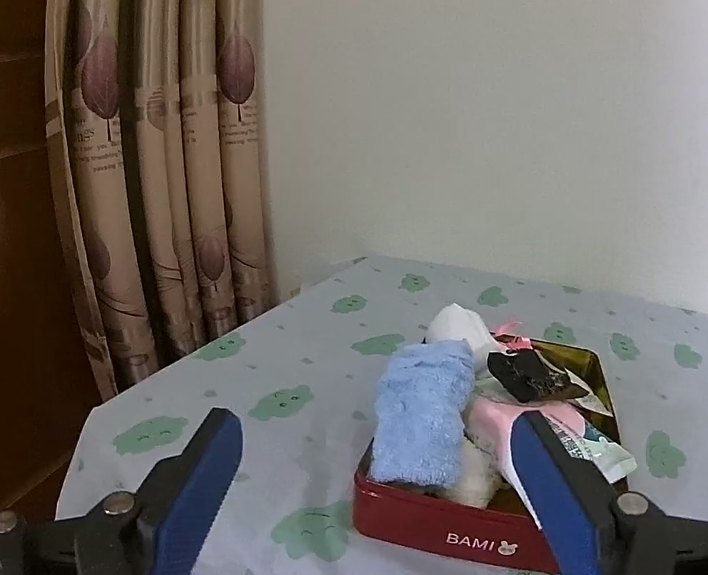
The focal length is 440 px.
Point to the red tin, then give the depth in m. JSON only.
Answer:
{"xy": [453, 535], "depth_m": 0.226}

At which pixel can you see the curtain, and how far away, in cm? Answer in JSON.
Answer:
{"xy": [169, 156], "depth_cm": 70.7}

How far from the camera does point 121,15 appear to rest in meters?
0.57

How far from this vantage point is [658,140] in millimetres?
513

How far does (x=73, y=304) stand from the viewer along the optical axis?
2.327ft

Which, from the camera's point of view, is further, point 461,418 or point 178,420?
point 178,420

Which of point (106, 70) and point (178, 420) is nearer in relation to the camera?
point (178, 420)

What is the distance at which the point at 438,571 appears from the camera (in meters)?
0.22

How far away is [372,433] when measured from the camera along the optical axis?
1.157 ft

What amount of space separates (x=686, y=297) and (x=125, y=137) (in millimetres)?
973

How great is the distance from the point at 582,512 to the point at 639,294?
68.3 centimetres

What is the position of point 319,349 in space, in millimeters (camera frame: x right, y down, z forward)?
(-40, 70, 493)

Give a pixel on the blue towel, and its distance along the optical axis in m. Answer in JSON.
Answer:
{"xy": [422, 417], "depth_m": 0.250}

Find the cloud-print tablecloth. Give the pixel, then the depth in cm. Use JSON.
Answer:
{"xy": [311, 364], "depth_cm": 45.8}

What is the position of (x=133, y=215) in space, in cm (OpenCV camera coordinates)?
(-38.5, -12.5, 68.7)

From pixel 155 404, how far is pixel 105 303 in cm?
37.2

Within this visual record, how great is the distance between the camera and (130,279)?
2.208ft

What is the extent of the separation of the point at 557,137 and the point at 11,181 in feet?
2.99

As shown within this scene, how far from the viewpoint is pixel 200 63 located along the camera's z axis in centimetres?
69.6

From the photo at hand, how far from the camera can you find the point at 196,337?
847 mm

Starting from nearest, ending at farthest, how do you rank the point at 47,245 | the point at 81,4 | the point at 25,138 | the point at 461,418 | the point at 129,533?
the point at 129,533
the point at 461,418
the point at 81,4
the point at 25,138
the point at 47,245
